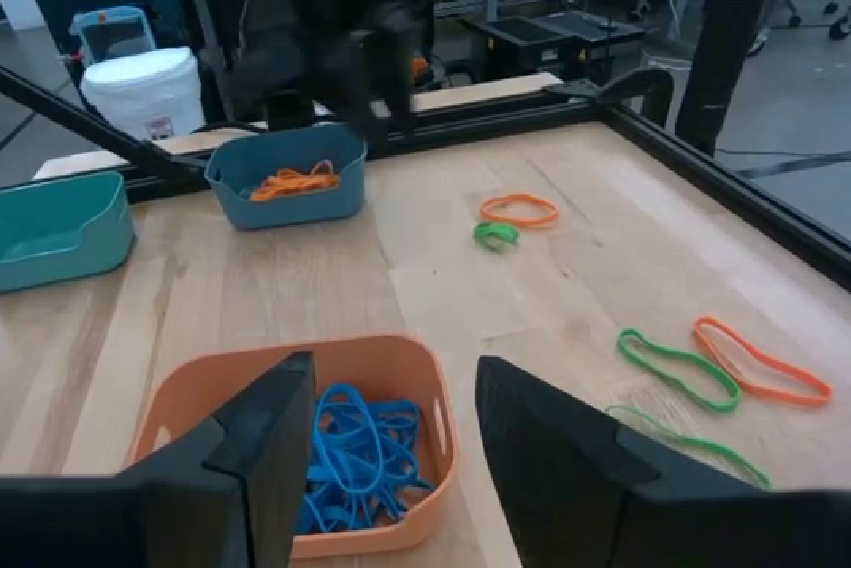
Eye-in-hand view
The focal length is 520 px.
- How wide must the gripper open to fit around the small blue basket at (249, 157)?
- 142 millimetres
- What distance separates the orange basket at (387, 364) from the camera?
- 297 millimetres
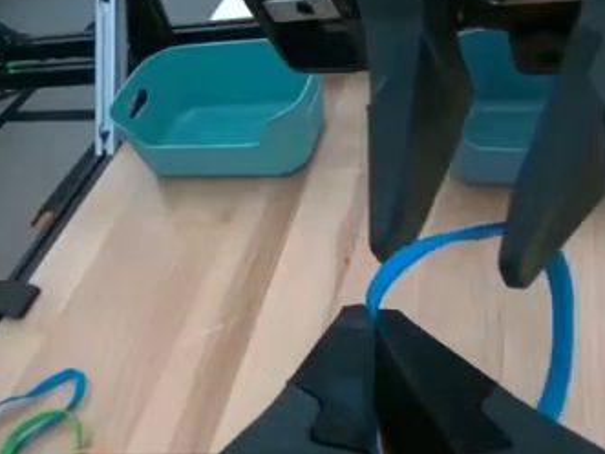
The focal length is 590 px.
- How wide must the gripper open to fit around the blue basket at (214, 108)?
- 163 millimetres
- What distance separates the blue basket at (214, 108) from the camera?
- 504 millimetres
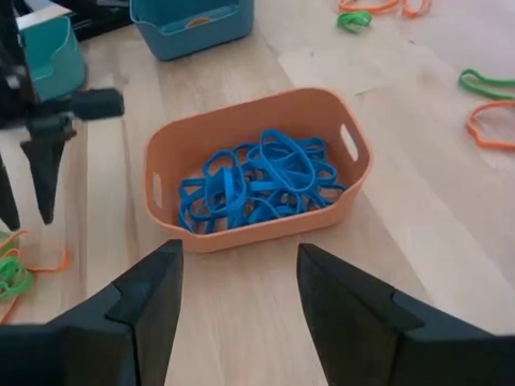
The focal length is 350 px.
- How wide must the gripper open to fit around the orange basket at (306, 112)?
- 109 millimetres
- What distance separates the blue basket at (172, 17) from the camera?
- 492 millimetres
